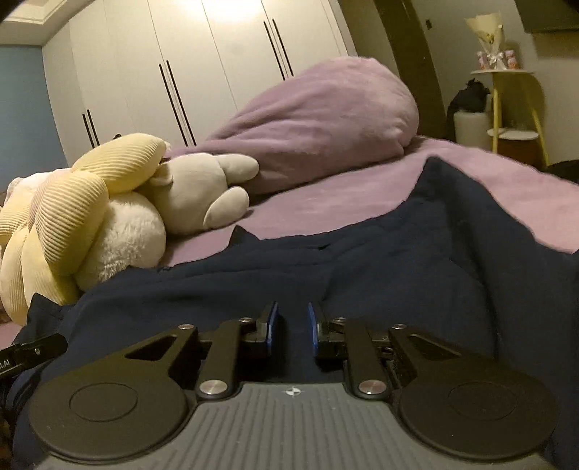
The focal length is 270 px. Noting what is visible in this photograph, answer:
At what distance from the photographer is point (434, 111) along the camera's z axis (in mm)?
2464

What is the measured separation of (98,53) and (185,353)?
255.9cm

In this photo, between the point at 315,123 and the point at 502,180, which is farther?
the point at 315,123

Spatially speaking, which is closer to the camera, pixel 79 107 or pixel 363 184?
pixel 363 184

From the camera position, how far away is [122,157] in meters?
0.335

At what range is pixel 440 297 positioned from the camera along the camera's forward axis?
121 millimetres

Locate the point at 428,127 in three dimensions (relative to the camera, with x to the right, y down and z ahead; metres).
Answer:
(1.620, -1.397, 2.727)

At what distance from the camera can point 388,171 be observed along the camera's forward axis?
414 mm

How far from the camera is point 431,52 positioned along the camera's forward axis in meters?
2.000

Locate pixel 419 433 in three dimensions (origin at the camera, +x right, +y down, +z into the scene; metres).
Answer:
(0.024, 0.036, 0.038)

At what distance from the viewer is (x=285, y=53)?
1.512 meters

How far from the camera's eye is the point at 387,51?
2.750m

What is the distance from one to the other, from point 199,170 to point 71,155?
2.323 metres

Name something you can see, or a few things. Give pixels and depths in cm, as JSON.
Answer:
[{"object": "rolled purple blanket", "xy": [325, 119], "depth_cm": 45.6}, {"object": "yellow side table", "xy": [496, 111], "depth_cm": 116.7}]

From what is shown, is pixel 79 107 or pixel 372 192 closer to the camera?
pixel 372 192

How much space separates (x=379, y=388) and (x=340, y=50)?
2012 mm

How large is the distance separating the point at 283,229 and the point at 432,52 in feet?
9.547

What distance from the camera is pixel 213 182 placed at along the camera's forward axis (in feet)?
1.433
